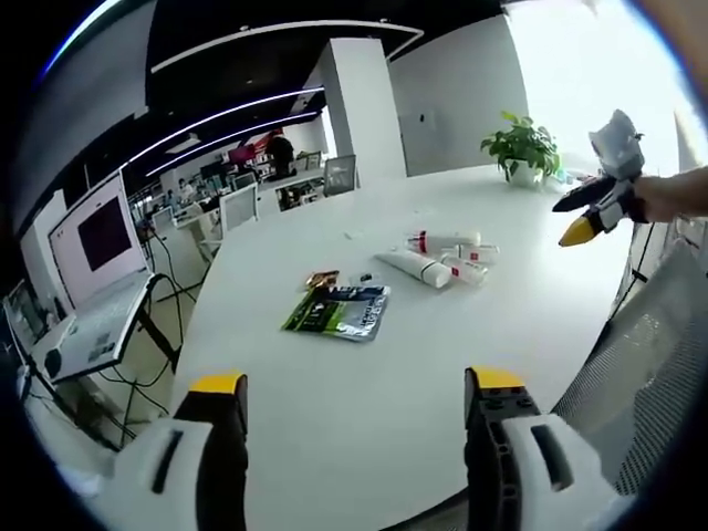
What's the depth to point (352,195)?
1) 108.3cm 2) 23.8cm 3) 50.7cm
1

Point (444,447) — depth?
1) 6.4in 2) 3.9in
1

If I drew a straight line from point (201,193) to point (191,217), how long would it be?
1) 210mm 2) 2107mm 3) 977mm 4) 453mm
2

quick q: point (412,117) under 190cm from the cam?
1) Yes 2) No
2

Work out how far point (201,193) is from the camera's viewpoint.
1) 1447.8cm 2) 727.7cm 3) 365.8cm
3

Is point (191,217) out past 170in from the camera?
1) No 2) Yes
1

